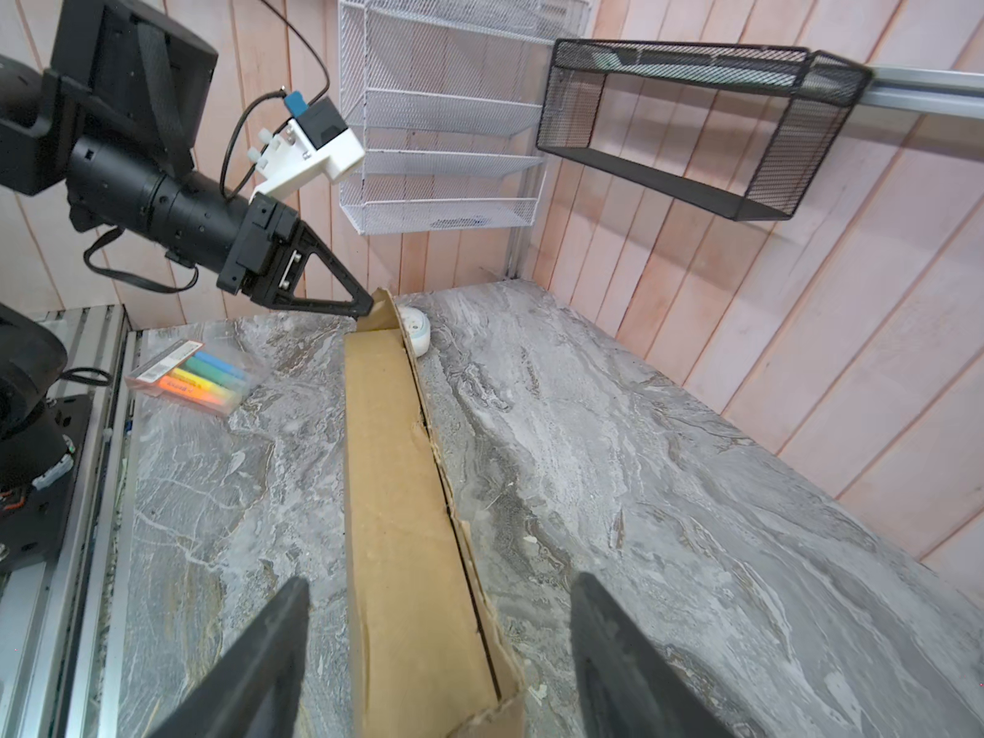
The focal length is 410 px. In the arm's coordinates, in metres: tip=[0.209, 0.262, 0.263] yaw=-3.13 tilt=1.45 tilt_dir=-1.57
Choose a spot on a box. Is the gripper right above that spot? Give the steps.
Box: pixel (432, 665)
Where the gripper would land: (411, 720)
Gap right in the image ~ 0.007 m
Gap up in the image ~ 0.015 m
Image right, in the arm's axes = (cos(yaw), sin(yaw)) = (cos(-3.13), sin(-3.13)) = (-1.000, -0.012)
Image up, in the arm's axes = (-sin(yaw), cos(yaw)) = (0.012, -1.000)
Move = gap right * image right + gap up * image up = 0.007 * (-1.000, -0.012) + 0.015 * (0.012, -1.000) = (-0.007, -0.015) m
Goal = tip + move = (0.209, 0.262) + (-0.007, -0.015) = (0.202, 0.247) m
Distance to move = sqrt((-0.007)**2 + (-0.015)**2) = 0.017 m
Lined up (within 0.02 m)? 0.017 < 0.02, so yes
